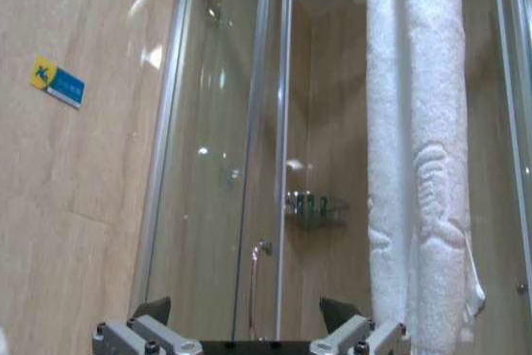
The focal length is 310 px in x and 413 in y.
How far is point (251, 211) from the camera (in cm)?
64.7
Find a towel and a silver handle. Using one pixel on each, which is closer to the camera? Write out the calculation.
Towel: pixel (425, 287), depth ≈ 39.5 cm
Silver handle: pixel (263, 245), depth ≈ 61.8 cm
Depths: 39.5 < 61.8
Closer: towel
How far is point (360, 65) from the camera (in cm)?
146.1
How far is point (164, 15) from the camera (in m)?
1.039
